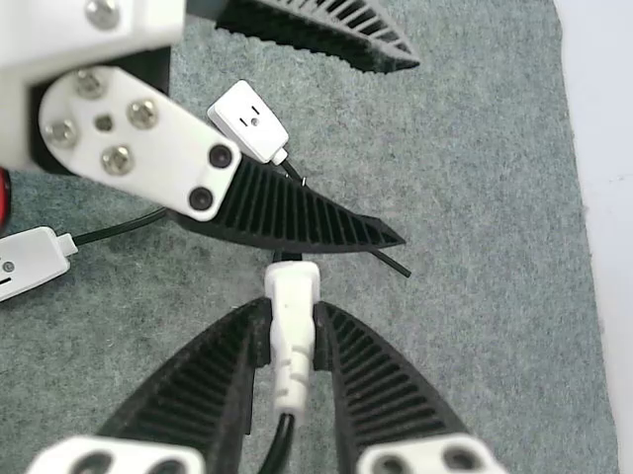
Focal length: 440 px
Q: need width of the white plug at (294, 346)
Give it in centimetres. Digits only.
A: 1.2
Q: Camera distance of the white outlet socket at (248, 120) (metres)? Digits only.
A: 0.290
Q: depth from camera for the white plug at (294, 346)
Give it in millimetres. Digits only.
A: 118
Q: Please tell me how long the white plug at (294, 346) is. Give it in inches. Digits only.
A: 1.7
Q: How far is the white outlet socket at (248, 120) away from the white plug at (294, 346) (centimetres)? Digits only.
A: 20.5
